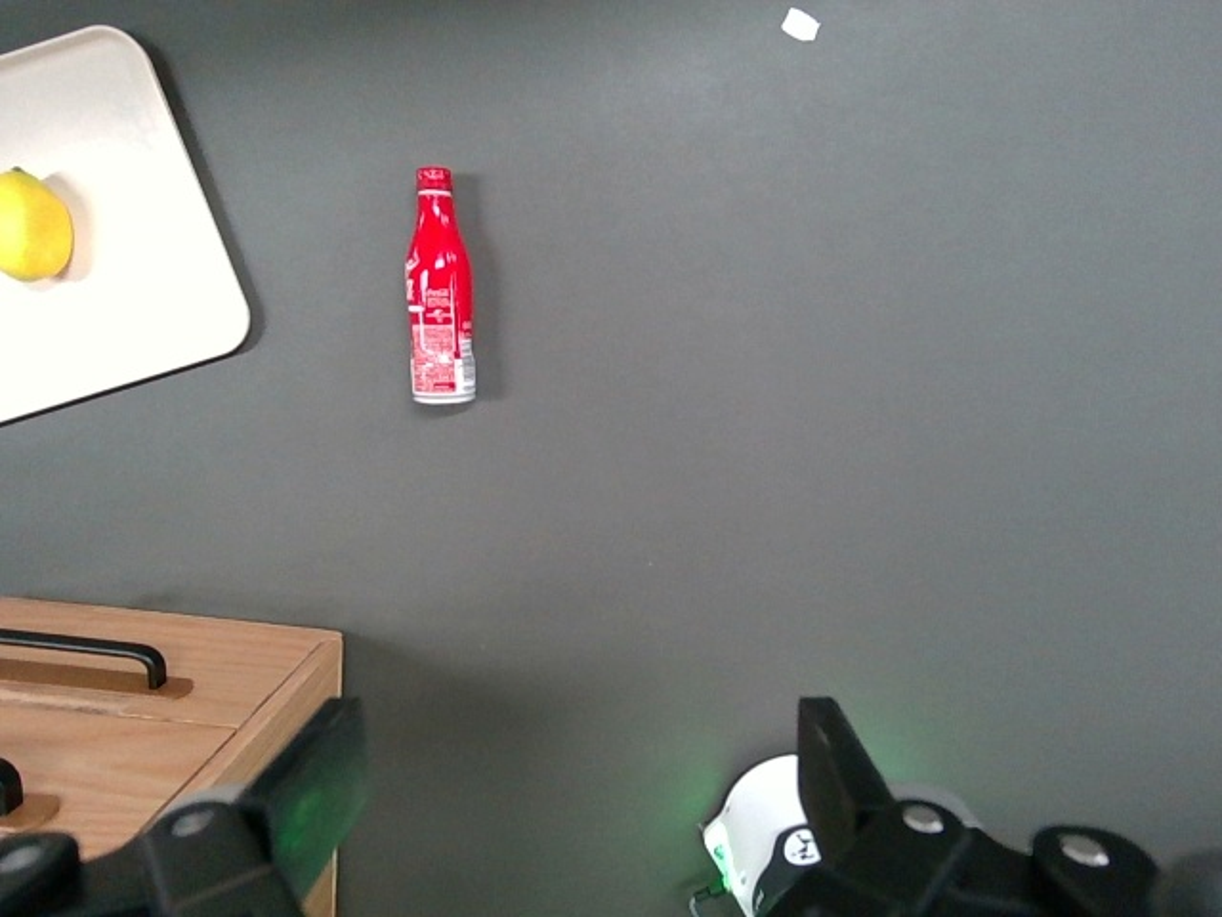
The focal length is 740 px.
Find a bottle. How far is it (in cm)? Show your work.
Position in the image: (440, 266)
Endpoints: (431, 166), (445, 403)
Size in pixels = √((445 - 431)² + (403 - 166)²) = 237 px
Real size ≈ 19.1 cm
Distance from the camera = focal length · real size / size in pixels = 740 · 19.1 / 237 = 59.6 cm
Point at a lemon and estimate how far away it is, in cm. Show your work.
Position in the image: (35, 220)
Endpoints: (37, 178), (37, 279)
Size in pixels = 279 - 178 = 101 px
Real size ≈ 8.0 cm
Distance from the camera = focal length · real size / size in pixels = 740 · 8.0 / 101 = 58.6 cm
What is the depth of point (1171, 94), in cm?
60.6
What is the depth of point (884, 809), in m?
0.100
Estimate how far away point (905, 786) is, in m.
0.707
